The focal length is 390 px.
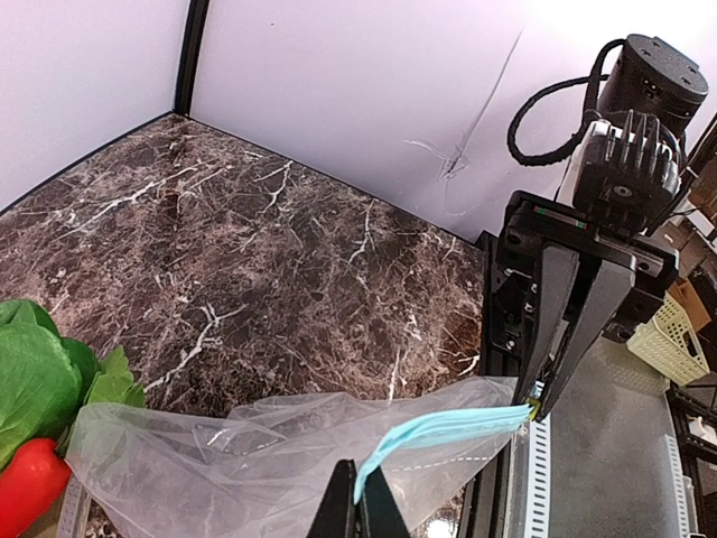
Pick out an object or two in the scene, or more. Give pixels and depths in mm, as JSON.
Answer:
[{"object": "light blue zipper", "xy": [448, 428], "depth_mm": 110}]

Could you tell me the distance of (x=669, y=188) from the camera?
0.094 meters

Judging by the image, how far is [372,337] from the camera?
0.474 m

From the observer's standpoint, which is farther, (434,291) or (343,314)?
(434,291)

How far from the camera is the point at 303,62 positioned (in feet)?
2.173

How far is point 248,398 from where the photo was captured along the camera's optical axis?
366 mm

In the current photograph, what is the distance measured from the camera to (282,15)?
2.011 feet

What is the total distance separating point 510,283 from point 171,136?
65.6cm

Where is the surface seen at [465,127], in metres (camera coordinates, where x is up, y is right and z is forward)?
(0.264, 0.215, 0.654)

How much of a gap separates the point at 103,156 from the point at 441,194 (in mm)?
643

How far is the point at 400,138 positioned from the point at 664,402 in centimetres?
77.4

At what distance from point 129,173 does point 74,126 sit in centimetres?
14.1

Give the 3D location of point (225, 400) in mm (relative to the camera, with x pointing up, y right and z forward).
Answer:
(-129, -122, 355)

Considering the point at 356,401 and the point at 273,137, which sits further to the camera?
the point at 273,137

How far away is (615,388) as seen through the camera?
1.817ft

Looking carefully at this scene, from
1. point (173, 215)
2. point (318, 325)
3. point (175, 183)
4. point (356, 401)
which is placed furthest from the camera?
point (175, 183)

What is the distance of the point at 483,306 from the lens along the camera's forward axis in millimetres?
591

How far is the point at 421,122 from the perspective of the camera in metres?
0.673
